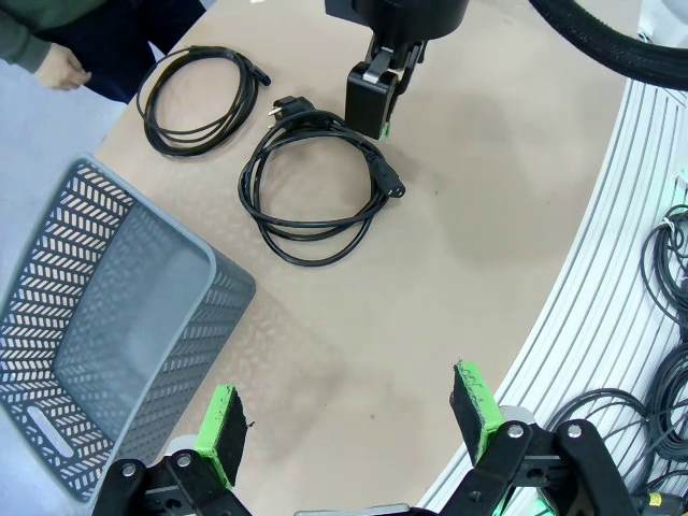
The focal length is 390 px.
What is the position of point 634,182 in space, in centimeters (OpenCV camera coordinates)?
(39.2, -11.1, 39.8)

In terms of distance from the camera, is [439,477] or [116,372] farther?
[116,372]

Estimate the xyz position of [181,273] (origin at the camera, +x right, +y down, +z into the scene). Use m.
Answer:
(-0.178, 0.008, 0.422)

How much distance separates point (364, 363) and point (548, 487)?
0.991ft

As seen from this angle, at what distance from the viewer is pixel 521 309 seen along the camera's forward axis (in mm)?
382

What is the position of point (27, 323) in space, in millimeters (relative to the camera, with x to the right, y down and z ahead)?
(-367, 67, 355)

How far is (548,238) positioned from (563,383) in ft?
0.555

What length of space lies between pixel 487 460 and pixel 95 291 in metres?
0.486

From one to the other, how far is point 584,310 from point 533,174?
0.550ft

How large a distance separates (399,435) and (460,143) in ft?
1.073

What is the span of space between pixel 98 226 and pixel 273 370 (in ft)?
0.877

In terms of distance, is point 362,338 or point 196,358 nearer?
point 196,358

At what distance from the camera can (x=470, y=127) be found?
0.417 meters

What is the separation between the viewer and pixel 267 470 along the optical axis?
379mm

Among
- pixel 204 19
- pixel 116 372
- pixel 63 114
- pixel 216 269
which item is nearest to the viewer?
pixel 216 269

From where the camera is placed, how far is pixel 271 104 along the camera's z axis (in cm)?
44.2

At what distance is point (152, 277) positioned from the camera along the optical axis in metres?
0.425

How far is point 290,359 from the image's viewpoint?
395 millimetres

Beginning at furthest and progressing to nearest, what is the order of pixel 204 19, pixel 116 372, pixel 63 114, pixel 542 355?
1. pixel 63 114
2. pixel 204 19
3. pixel 116 372
4. pixel 542 355

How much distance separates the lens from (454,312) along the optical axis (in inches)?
15.27

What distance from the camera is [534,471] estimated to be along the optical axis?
0.304 feet

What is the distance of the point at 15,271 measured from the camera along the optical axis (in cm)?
31.5

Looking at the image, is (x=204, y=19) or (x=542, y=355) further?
(x=204, y=19)
